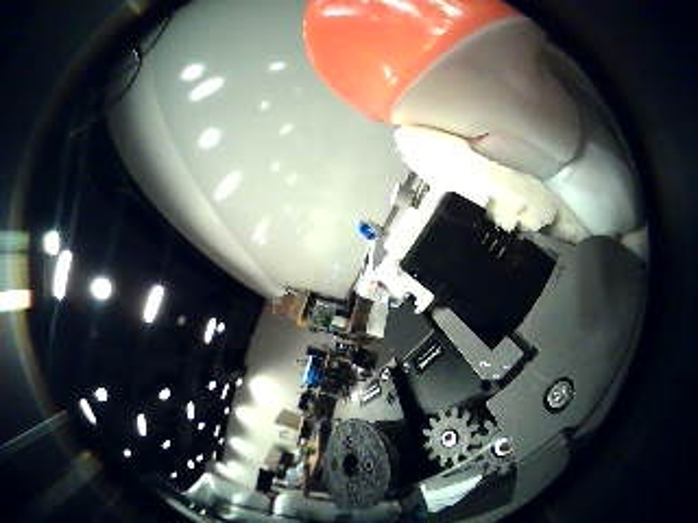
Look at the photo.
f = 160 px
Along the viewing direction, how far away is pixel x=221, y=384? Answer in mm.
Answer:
It's roughly 3496 mm from the lens.
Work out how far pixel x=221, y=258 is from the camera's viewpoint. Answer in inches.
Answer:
Somewhere near 109.1 in.
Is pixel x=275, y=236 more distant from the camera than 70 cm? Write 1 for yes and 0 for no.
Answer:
1
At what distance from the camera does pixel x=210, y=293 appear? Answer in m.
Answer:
That's 3.379 m.
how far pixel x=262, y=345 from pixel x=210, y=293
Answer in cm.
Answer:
Around 295.6 cm, point to point.
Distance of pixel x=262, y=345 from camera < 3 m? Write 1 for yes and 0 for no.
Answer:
0
